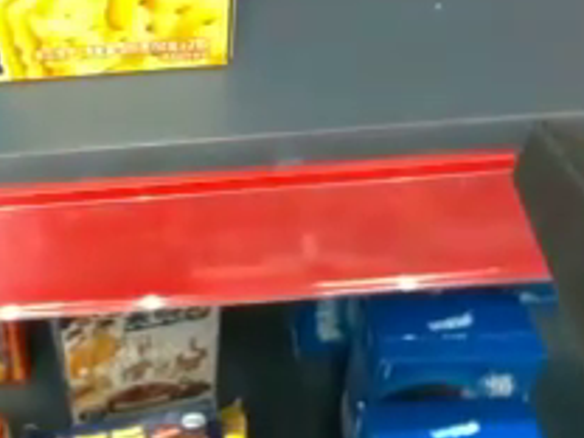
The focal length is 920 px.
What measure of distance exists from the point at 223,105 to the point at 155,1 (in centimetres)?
3.7

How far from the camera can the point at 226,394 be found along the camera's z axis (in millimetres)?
669

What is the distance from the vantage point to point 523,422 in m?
0.55

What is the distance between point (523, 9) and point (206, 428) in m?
0.27

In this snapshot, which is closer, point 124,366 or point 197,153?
point 197,153

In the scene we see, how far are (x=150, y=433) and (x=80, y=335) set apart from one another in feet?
0.37

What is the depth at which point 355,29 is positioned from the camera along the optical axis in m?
0.31

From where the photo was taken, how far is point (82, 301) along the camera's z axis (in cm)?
27.1

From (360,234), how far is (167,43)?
8.1cm

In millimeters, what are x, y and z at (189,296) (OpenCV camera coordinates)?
(-31, 23, 278)

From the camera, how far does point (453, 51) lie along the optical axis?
0.995 feet

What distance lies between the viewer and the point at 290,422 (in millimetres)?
657

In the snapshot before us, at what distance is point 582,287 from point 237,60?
190mm

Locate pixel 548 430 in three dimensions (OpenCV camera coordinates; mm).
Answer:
(168, 143, 678)

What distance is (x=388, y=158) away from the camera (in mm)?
280

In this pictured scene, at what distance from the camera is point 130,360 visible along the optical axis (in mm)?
612

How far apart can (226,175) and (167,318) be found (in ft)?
1.12

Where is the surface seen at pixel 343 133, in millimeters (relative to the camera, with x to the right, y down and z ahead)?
(14, -25, 275)

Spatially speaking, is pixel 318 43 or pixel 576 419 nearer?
pixel 318 43

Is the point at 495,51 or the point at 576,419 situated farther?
the point at 576,419

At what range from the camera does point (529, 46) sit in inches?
12.13
